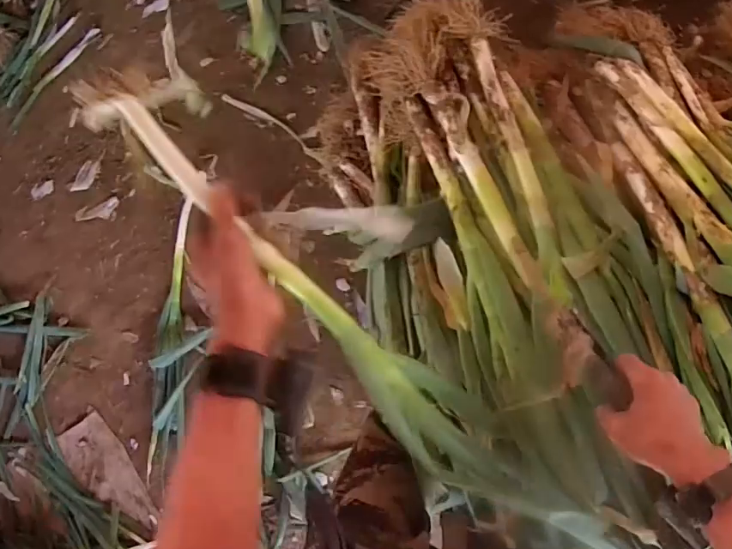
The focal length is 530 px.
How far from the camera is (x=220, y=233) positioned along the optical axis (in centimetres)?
42.8

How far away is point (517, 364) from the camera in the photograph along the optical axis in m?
0.60

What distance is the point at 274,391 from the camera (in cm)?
41.6

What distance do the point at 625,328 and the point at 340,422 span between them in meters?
0.87

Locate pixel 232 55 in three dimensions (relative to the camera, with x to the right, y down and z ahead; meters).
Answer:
(-0.365, -0.536, 1.208)

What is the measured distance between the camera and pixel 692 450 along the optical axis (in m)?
0.36

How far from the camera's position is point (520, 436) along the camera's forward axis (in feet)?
1.99

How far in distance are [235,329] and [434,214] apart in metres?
0.36

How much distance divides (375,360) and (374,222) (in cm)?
13.5

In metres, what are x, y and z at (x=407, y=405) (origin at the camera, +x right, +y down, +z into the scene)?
(0.041, 0.133, 0.529)

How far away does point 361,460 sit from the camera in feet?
2.66

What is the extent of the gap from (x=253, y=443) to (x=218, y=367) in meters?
0.06

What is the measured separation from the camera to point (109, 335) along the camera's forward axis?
1.33m

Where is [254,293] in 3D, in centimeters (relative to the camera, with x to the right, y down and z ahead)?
(-9.1, 1.3, 42.1)

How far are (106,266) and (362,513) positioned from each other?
1.04 meters

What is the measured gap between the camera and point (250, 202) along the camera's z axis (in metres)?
1.26

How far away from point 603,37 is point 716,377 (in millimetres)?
473

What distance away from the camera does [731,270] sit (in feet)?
1.57
